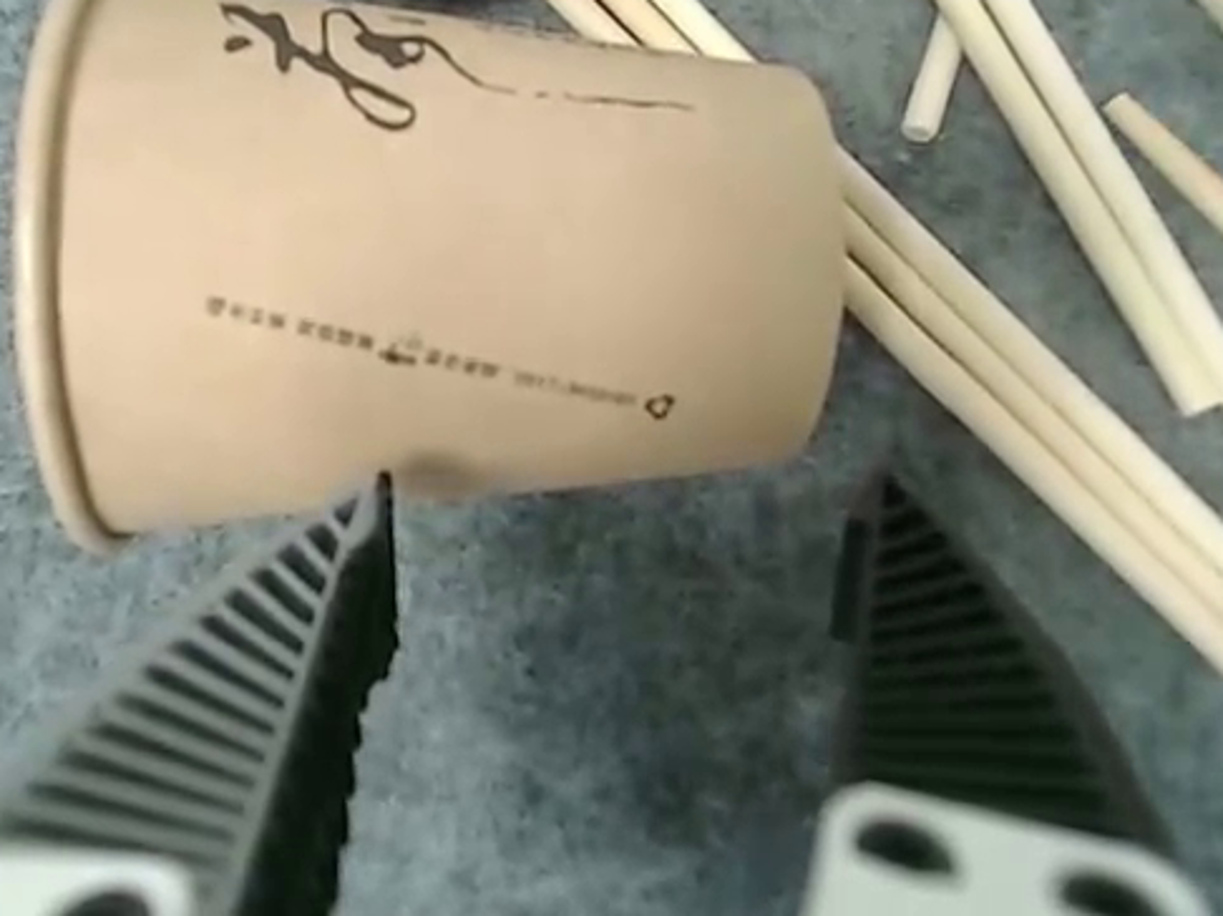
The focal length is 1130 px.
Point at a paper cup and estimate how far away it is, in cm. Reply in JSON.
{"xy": [335, 245], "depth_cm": 11.8}
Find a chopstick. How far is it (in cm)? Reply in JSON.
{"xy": [939, 69], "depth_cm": 18.6}
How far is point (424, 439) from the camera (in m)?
0.127
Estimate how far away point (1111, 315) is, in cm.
17.6
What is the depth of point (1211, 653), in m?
0.158
